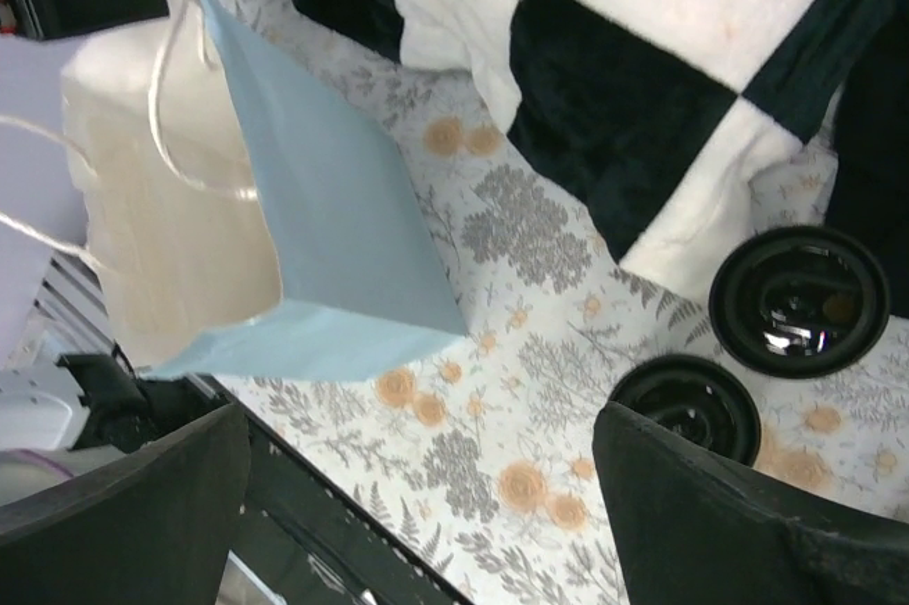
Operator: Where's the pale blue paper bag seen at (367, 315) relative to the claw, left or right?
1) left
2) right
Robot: 1
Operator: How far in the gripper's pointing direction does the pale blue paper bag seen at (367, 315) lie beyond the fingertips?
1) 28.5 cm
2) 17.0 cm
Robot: 2
